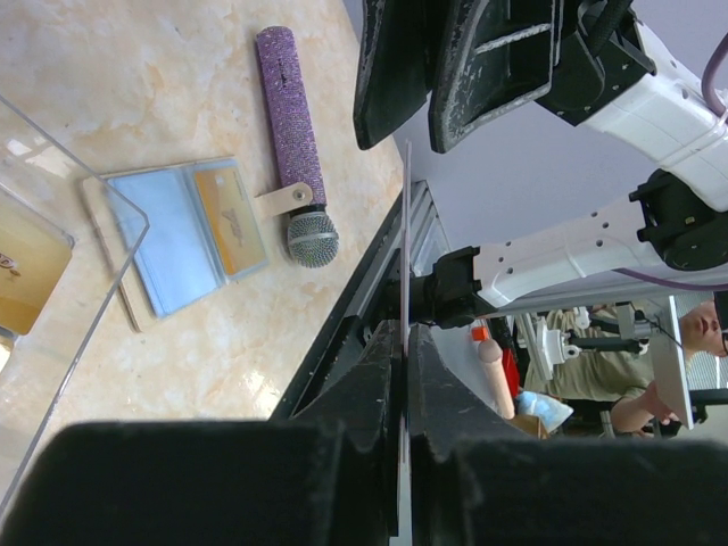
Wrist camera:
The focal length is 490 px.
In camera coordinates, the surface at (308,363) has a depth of 503 mm.
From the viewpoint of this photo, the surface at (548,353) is 1568 mm away.
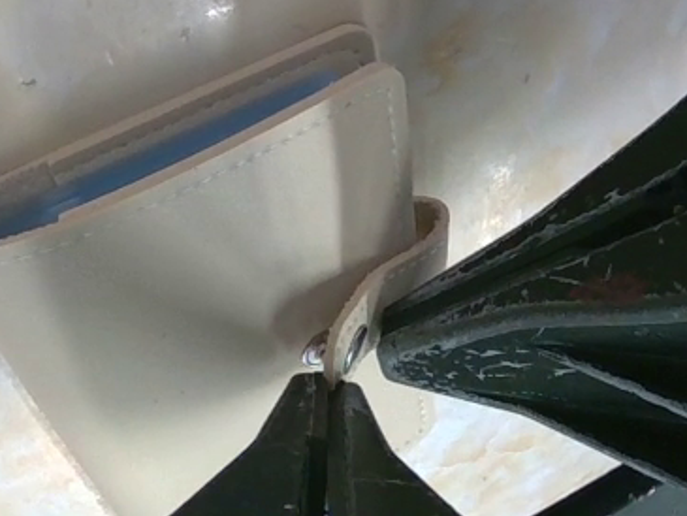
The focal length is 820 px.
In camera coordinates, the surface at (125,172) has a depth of 125 mm.
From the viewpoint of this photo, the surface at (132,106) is 128 mm away.
